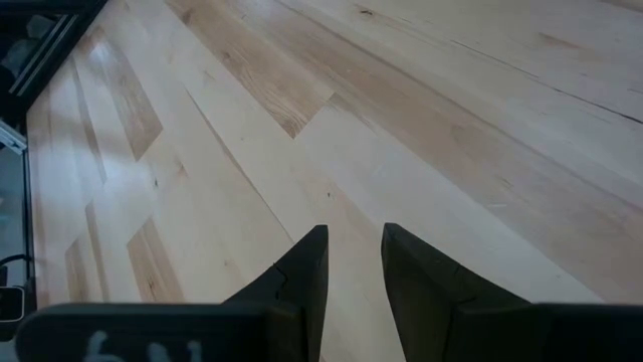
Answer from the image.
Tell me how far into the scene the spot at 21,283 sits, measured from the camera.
14.1 in

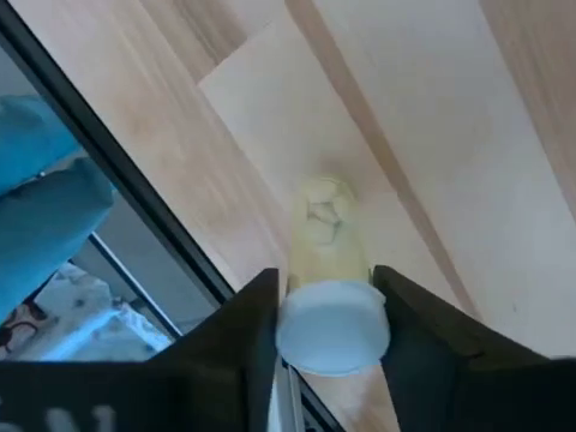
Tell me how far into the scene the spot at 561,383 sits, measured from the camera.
1.6 in

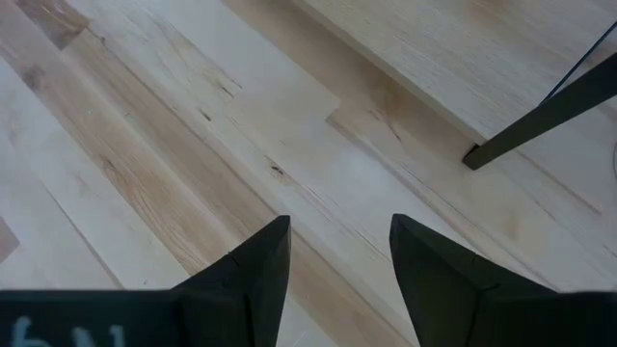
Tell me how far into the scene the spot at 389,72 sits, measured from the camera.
7.9 in

